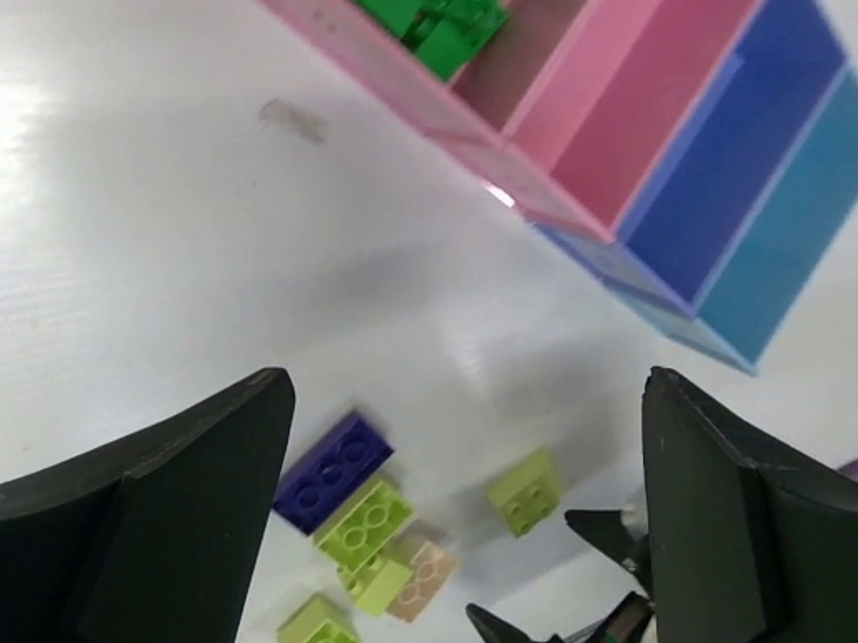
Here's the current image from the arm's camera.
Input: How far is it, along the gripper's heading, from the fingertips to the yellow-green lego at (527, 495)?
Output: Roughly 8.5 centimetres.
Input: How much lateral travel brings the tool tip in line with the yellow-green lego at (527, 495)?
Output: 4.0 centimetres to the right or so.
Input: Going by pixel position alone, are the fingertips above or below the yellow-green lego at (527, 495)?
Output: In the frame, the fingertips are above the yellow-green lego at (527, 495).
